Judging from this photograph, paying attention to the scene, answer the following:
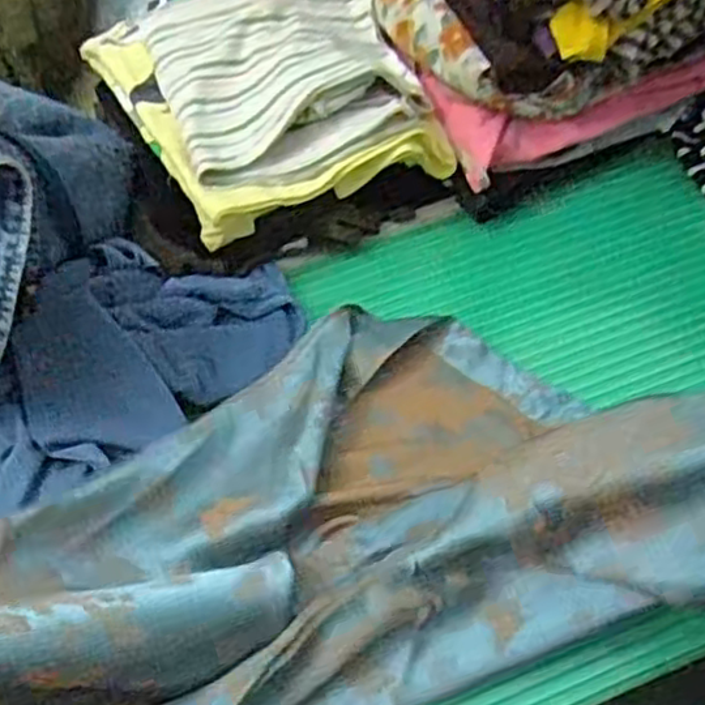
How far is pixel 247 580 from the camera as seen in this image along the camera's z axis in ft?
1.60

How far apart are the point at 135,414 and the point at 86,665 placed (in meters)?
0.20

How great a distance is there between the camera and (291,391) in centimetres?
61.1

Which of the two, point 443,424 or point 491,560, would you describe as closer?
point 491,560

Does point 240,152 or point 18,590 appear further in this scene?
point 240,152

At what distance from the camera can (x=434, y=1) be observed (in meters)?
0.71

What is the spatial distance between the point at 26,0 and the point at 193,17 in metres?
0.19

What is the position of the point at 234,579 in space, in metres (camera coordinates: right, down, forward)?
(-0.071, 0.136, 0.484)

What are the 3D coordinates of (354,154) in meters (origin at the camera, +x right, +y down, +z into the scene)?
(0.000, -0.149, 0.685)

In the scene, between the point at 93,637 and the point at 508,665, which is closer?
the point at 93,637

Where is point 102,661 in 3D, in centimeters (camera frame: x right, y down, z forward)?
(-13.7, 16.8, 43.2)

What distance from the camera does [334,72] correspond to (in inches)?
26.57

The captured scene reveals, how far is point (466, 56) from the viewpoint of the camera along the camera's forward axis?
0.67 metres

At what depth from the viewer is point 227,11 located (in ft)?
2.50

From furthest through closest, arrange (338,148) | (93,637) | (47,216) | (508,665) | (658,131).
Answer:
(658,131), (338,148), (47,216), (508,665), (93,637)

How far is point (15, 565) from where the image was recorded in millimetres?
462

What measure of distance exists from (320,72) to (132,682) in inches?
18.45

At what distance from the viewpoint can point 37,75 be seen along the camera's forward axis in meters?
0.84

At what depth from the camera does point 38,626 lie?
0.41 meters

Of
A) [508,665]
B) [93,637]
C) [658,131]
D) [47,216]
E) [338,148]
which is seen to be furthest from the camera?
[658,131]

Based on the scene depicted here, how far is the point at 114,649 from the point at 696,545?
1.112ft

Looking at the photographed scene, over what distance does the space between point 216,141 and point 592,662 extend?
0.47 meters

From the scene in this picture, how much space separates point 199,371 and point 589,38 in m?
0.36
